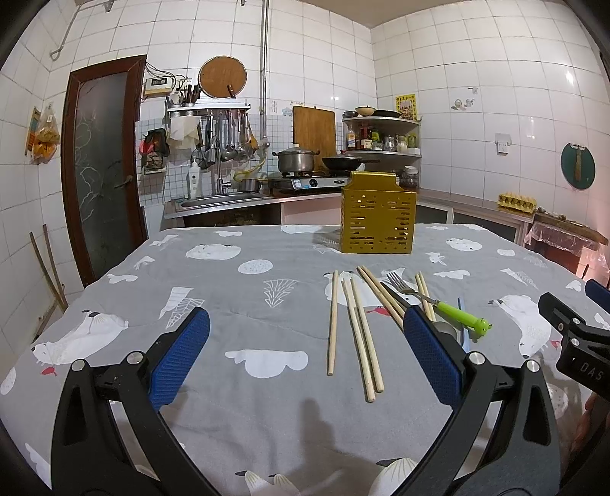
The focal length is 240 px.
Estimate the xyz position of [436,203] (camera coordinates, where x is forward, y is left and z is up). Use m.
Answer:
(1.372, -0.868, 0.260)

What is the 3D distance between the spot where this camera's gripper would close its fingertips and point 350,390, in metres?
0.104

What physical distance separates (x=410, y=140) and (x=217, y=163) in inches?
67.27

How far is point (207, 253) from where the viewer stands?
0.461 meters

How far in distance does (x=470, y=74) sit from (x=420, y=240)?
1938mm

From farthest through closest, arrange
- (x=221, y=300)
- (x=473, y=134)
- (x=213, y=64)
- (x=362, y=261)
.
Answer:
(x=473, y=134), (x=213, y=64), (x=362, y=261), (x=221, y=300)

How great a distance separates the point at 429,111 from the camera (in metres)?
1.711

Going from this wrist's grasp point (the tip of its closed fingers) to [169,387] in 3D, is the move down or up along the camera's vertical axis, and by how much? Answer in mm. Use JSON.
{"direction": "down", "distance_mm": 17}

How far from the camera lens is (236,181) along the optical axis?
1580mm

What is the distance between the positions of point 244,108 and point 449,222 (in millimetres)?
1590

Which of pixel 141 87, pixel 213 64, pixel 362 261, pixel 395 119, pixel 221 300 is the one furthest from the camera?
pixel 395 119

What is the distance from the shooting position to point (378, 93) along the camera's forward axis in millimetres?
2127

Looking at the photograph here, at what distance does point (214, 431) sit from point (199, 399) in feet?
0.116

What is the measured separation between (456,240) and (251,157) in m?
1.489

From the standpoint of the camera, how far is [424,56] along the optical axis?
151.6 cm

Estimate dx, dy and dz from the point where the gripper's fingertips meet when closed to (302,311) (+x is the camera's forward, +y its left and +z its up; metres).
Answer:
(0.156, 0.003, -0.050)

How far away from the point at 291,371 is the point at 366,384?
69mm

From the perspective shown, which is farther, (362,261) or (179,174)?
(179,174)

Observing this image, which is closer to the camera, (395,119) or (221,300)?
(221,300)

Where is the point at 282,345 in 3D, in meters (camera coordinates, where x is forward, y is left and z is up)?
(0.226, 0.023, -0.105)

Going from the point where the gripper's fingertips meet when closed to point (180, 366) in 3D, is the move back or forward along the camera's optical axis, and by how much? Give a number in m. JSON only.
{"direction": "back", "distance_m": 0.056}

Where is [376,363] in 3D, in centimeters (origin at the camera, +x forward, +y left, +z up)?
(19.0, -6.5, -11.1)

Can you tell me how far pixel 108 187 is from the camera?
1154 millimetres

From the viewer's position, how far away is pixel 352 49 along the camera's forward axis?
1.835 meters

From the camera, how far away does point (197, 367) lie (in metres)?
0.185

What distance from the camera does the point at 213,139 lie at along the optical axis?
1208mm

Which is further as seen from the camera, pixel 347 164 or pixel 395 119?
pixel 395 119
